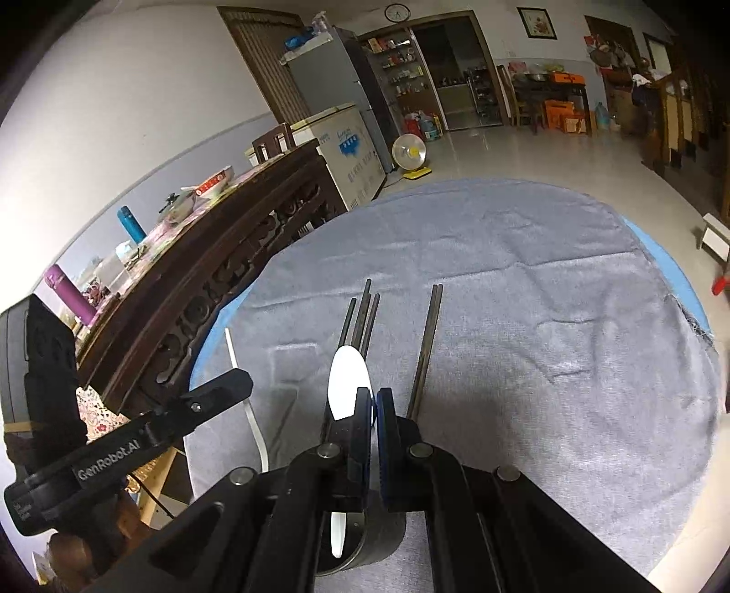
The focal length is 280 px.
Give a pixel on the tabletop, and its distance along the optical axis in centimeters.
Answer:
(547,273), 32.1 centimeters

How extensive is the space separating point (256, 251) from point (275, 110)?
83.59 inches

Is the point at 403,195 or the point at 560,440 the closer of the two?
the point at 560,440

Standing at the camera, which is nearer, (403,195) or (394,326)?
(394,326)

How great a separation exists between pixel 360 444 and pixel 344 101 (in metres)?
2.94

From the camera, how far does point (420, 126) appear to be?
10.441 ft

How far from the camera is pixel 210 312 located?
0.54m

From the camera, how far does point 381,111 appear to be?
2.30 m

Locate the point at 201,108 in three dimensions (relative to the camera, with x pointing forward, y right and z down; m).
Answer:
(1.211, -1.119, -1.418)

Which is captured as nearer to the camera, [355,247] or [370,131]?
[355,247]

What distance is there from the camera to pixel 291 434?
302mm

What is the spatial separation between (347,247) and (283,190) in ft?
1.12

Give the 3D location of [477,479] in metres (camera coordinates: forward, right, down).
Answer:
(0.070, 0.033, 0.048)

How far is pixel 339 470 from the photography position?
76 mm

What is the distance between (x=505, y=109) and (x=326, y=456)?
4.58m

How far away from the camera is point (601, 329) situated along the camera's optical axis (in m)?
0.24

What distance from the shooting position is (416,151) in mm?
2166

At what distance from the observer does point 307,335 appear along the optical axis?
0.41 meters
